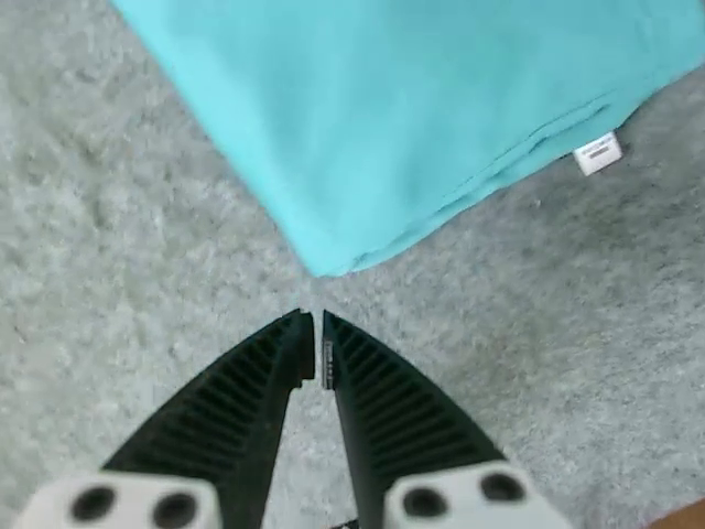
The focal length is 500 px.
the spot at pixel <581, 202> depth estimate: 20.6 centimeters
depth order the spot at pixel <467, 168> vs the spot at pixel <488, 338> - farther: The spot at pixel <488, 338>
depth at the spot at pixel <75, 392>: 26.5 centimeters
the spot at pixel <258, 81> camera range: 17.7 centimeters
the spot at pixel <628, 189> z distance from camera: 20.2 centimeters
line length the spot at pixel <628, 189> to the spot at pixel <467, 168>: 7.4 centimeters
